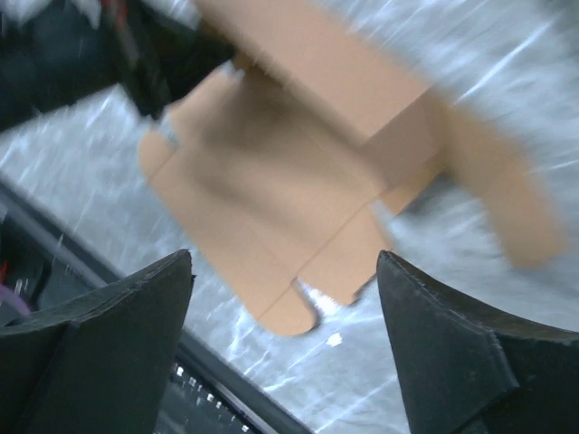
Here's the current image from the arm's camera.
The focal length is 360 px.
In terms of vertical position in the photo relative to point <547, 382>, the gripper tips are further up.
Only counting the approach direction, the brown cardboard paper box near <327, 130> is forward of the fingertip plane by 16.6 centimeters.
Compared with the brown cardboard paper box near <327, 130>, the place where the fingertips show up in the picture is lower.
